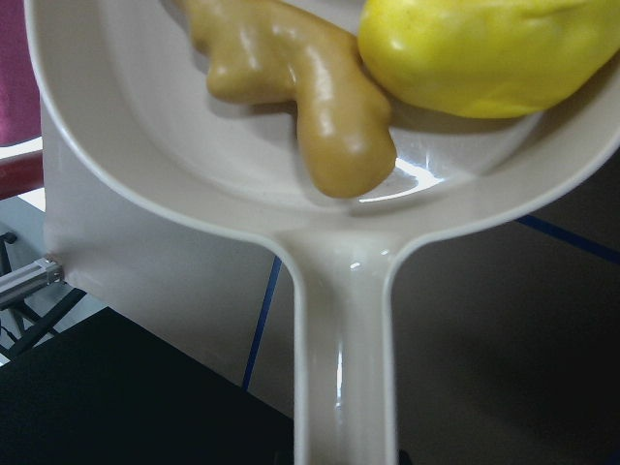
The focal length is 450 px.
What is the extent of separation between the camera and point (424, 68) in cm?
14.5

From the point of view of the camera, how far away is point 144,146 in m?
0.17

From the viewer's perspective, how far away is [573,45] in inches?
5.35

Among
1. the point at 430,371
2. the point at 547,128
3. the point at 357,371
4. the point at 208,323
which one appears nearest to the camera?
the point at 357,371

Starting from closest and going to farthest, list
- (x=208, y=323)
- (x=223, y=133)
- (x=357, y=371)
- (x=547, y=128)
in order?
(x=357, y=371) → (x=547, y=128) → (x=223, y=133) → (x=208, y=323)

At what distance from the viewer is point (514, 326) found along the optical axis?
443 mm

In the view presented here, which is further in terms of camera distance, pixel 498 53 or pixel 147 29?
pixel 147 29

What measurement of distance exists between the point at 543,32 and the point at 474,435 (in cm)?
49.2

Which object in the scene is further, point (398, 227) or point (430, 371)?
point (430, 371)

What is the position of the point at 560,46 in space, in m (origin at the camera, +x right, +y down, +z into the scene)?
(0.076, -0.057, 0.136)

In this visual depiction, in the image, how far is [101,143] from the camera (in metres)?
0.15

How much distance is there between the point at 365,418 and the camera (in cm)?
12.8

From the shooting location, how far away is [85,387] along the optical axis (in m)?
0.64

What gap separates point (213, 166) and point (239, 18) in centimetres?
5.6

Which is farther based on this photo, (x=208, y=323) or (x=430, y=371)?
(x=208, y=323)

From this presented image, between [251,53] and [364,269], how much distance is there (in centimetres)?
9.5

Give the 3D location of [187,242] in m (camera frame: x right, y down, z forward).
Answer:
(-0.163, 0.010, 0.598)

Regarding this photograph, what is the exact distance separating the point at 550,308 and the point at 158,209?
40.0 cm

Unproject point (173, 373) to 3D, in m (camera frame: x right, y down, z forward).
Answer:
(-0.204, 0.207, 0.673)

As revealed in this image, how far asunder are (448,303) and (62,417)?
1.690 ft

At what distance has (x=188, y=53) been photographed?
0.19 m

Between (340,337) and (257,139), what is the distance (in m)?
0.09

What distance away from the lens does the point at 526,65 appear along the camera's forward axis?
0.14 meters
